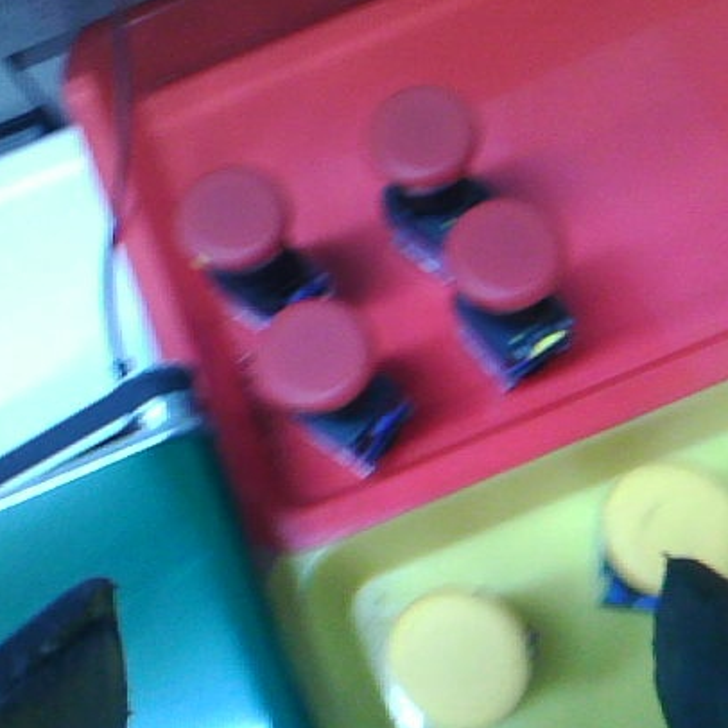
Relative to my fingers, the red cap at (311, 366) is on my left.
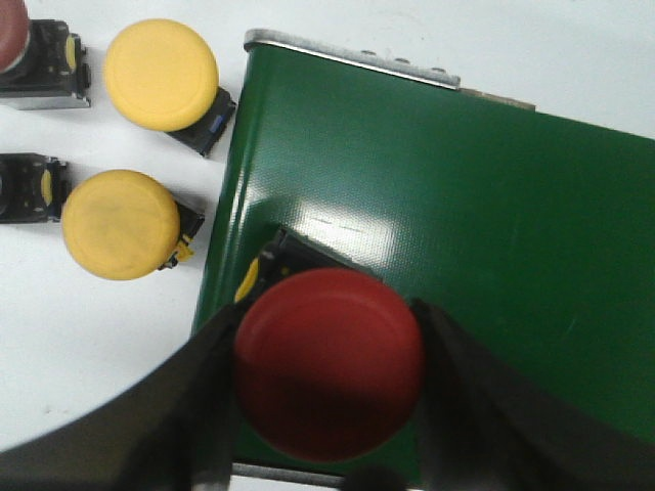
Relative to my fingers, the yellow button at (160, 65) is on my left.
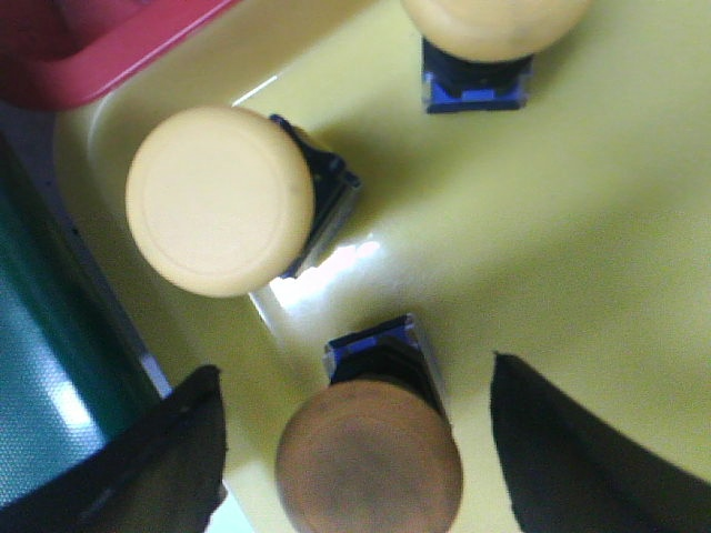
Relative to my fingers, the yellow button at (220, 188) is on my left.
